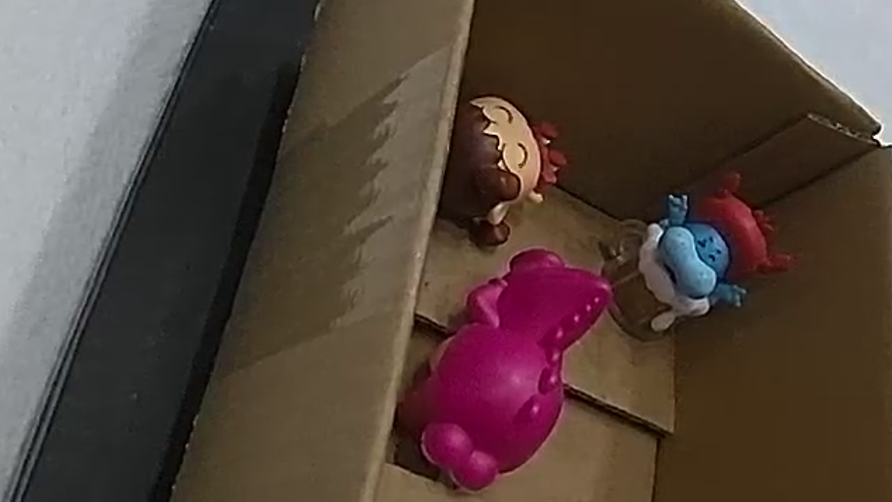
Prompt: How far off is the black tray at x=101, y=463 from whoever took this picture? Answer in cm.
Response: 23.8 centimetres

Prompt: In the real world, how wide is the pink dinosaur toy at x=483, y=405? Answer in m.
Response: 0.032 metres

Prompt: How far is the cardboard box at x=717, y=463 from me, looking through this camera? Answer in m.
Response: 0.287 metres

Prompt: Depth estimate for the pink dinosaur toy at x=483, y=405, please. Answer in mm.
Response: 252 millimetres

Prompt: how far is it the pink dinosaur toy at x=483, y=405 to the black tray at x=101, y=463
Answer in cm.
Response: 9.3 centimetres

